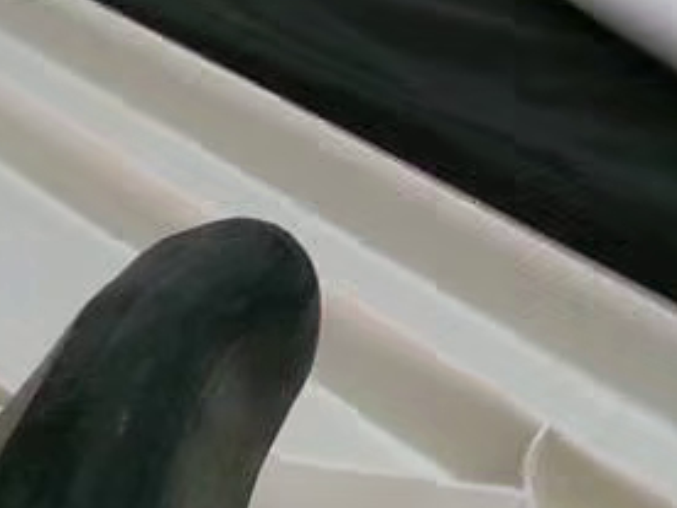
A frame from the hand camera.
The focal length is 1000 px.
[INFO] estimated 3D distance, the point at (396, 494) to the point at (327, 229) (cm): 9
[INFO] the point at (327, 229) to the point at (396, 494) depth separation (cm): 7
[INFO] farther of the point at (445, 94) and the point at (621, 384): point at (445, 94)
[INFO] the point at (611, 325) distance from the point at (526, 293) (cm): 2
